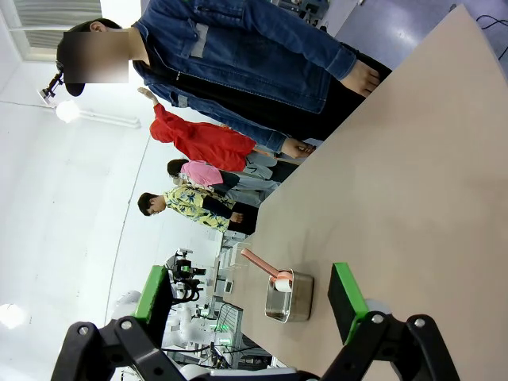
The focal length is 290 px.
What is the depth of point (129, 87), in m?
3.798
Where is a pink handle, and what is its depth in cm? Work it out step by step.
Position in the image: (268, 269)
Opposite edges: (242, 250), (277, 274)
Apparent size = √((277 - 242)² + (274 - 250)²) = 42 px
True size ≈ 10.7 cm
Distance from the camera = focal length × true size / apparent size = 290 × 10.7 / 42 = 73.9 cm
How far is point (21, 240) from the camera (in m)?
3.588
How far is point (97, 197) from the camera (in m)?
4.203
